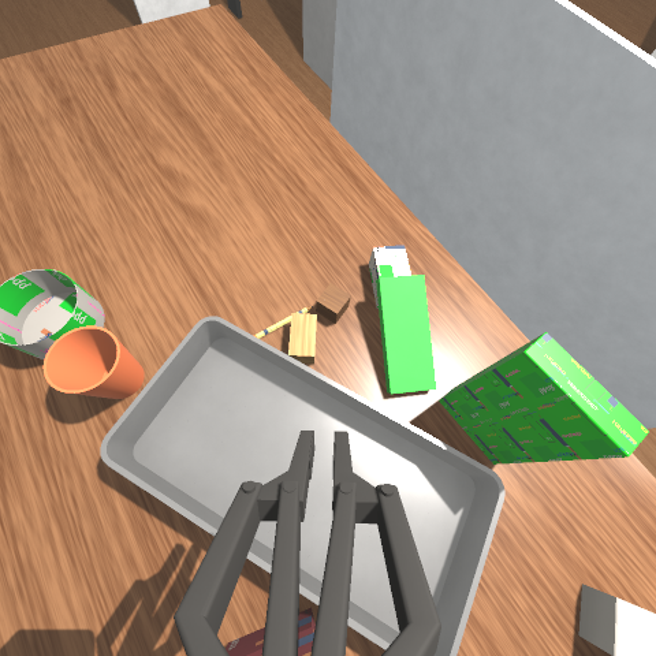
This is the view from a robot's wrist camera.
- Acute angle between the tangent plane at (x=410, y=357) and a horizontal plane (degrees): 19
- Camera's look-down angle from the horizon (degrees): 67
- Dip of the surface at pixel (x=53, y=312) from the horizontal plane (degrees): 0
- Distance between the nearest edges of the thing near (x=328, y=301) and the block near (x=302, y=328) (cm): 1.6
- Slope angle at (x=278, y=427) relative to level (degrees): 0
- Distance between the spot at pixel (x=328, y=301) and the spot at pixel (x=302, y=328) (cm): 5.5
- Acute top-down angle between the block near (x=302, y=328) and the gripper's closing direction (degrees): 90
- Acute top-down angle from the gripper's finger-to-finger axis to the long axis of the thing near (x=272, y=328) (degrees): 34
